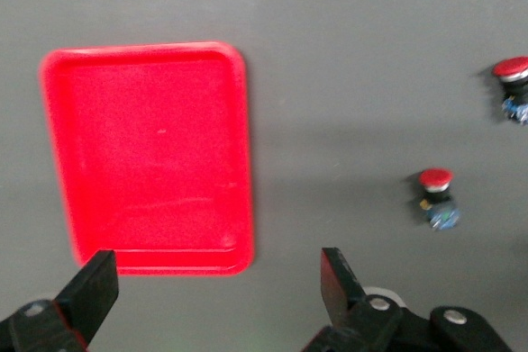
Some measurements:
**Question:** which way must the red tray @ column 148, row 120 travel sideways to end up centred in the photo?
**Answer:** right

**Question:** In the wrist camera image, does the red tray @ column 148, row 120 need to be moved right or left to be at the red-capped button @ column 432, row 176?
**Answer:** right

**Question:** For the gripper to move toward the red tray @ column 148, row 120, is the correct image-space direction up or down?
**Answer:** up

